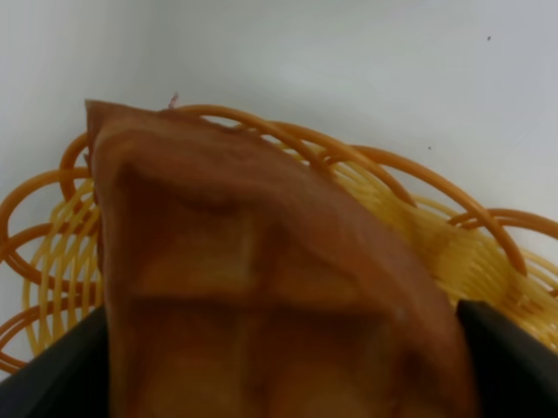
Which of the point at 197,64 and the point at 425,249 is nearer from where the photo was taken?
the point at 425,249

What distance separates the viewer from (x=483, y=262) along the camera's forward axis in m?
0.14

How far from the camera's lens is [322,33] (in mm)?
177

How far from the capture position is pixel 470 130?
0.550 feet

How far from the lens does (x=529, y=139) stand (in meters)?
0.17

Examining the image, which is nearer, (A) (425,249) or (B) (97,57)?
(A) (425,249)

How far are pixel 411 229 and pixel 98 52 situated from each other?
0.13m

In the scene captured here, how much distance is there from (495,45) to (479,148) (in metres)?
0.03

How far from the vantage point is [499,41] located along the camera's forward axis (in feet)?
0.55

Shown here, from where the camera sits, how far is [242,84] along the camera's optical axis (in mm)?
183

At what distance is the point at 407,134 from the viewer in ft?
0.56

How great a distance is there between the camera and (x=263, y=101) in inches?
7.11

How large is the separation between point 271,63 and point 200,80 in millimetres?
26

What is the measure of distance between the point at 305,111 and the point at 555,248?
0.291ft

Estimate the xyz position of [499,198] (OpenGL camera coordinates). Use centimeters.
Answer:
(6.9, 0.4, -16.4)

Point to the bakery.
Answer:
(261, 279)

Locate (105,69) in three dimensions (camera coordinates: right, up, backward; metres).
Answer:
(-0.062, 0.052, -0.193)
